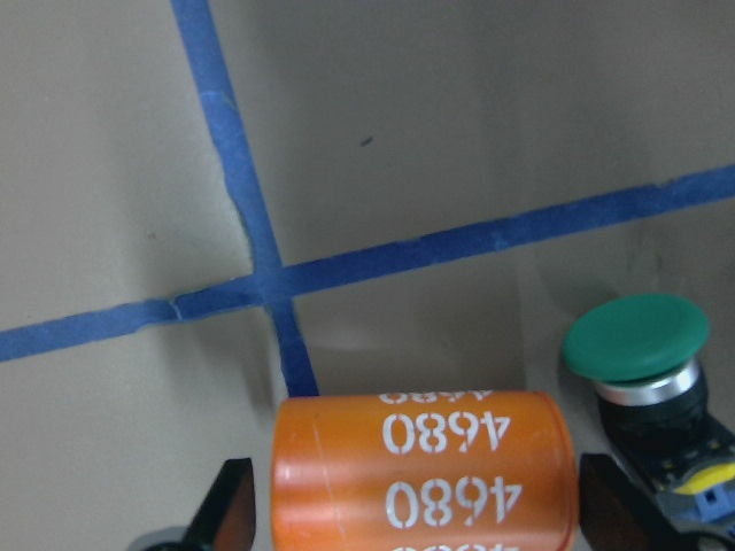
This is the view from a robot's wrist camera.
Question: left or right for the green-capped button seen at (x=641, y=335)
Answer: right

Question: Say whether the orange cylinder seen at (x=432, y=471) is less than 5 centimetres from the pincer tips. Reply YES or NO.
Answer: YES

